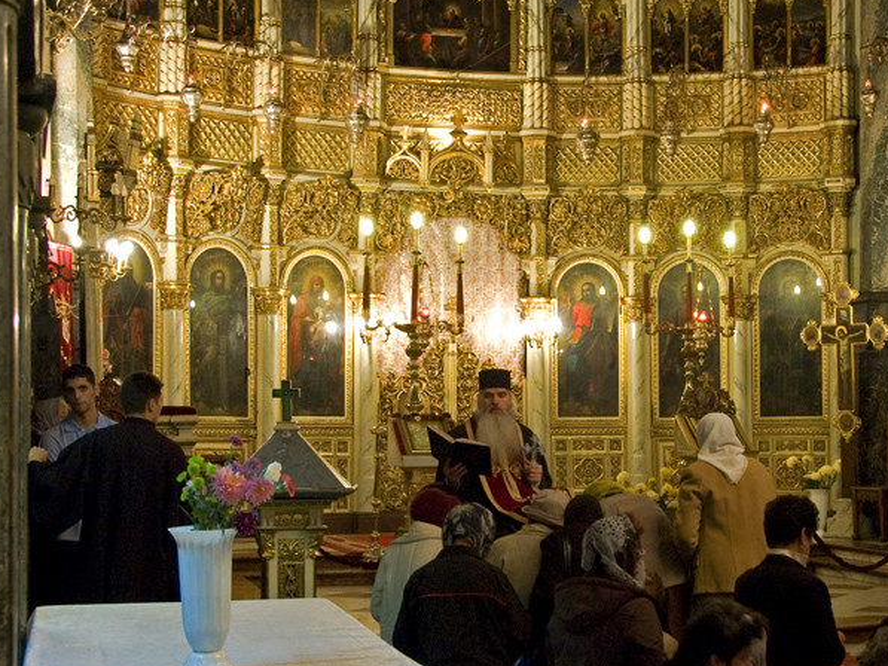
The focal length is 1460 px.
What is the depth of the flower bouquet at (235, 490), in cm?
331.1
